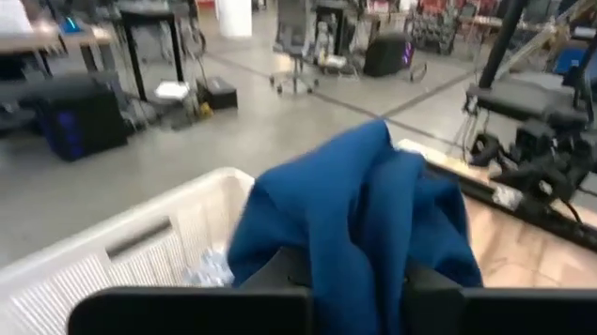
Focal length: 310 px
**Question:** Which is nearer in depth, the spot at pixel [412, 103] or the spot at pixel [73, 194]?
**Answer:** The spot at pixel [73, 194].

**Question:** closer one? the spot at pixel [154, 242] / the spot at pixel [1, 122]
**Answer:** The spot at pixel [154, 242].

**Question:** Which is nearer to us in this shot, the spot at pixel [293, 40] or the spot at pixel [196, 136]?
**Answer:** The spot at pixel [196, 136].

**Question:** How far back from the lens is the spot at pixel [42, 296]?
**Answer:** 0.33 m.

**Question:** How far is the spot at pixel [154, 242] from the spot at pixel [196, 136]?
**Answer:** 2.52 m.

